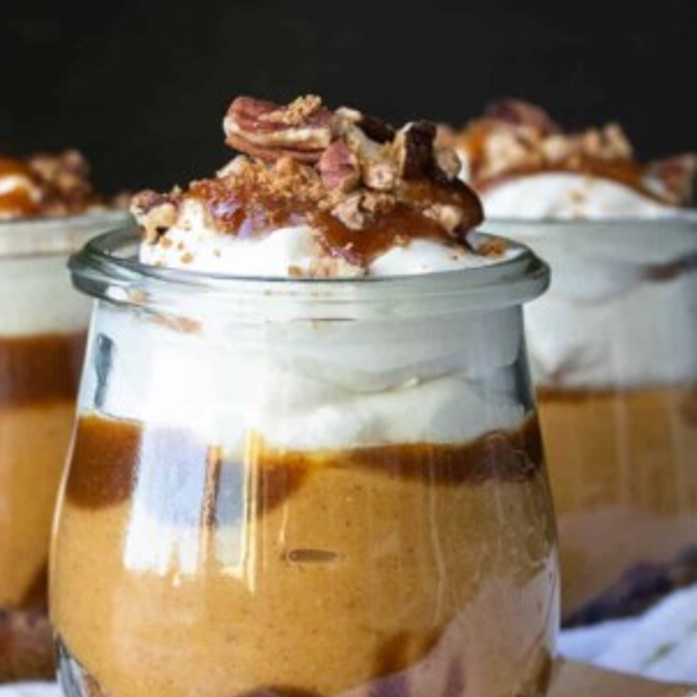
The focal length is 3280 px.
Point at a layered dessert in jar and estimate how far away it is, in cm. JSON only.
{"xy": [308, 478], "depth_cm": 45.7}
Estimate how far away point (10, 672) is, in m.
0.565
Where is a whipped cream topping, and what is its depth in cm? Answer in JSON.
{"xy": [315, 379], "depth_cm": 45.6}
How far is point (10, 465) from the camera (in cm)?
55.6
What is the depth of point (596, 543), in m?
0.587
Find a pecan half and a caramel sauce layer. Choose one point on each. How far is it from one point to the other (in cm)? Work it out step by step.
Pecan half: pixel (280, 128), depth ≈ 47.7 cm
Caramel sauce layer: pixel (266, 467), depth ≈ 45.8 cm
Difference across the image ≈ 4.9 cm
Depth difference = 47.7 − 45.8 = 1.9 cm
Straight-line distance = √(difference across the image² + depth difference²) = √(4.9² + 1.9²) = 5.3 cm
